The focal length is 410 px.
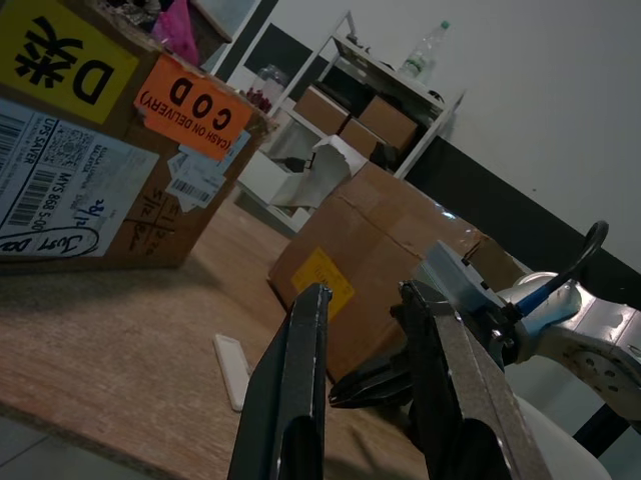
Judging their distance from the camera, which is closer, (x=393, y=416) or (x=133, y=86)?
(x=133, y=86)

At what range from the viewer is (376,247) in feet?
1.511

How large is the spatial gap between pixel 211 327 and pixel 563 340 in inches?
10.96

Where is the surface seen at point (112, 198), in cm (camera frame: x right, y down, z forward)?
(-15.5, -2.7, 29.4)

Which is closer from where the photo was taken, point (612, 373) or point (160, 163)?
point (612, 373)

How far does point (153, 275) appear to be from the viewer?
14.76 inches

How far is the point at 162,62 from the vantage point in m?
0.264

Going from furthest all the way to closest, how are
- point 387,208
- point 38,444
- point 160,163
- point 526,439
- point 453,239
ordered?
point 387,208, point 453,239, point 160,163, point 38,444, point 526,439

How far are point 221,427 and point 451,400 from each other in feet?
0.779

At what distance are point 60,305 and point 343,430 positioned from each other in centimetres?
24.5

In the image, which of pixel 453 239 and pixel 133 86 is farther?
pixel 453 239

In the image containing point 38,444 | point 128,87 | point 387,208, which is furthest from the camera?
point 387,208

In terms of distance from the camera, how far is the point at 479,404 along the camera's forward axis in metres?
0.065

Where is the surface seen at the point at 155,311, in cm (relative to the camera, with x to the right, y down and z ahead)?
(-13.8, 6.3, 32.9)

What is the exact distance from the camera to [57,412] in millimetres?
203

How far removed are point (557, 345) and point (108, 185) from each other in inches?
13.07

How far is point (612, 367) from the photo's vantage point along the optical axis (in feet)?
0.833

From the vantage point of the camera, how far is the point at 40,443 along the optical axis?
195 millimetres

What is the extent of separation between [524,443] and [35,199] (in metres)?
0.282

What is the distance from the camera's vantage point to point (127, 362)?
261 mm

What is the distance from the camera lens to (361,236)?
1.585ft

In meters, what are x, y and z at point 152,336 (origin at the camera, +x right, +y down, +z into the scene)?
(-0.127, 0.076, 0.298)

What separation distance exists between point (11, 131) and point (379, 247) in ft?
1.122
